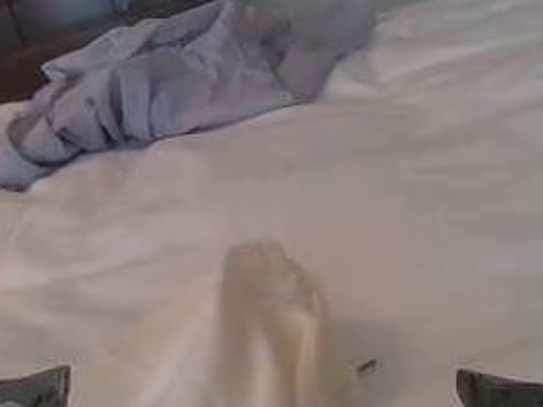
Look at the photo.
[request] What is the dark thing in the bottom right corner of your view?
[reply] It's one of my gripper's fingertips.
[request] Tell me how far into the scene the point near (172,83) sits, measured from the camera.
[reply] 92.7 centimetres
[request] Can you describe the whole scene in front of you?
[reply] I'm looking down at a rumpled, cream-coloured sheet of cloth that fills most of the view, with a peak bunched up near the middle of the bottom edge. A crumpled greyish-purple cloth lies across the top left, and a small dark object sits on the pale cloth. The tips of my gripper show at the two bottom corners.
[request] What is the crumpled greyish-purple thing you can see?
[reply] It's a crumpled piece of fabric.
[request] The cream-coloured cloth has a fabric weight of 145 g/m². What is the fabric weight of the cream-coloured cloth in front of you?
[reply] 145 g/m²
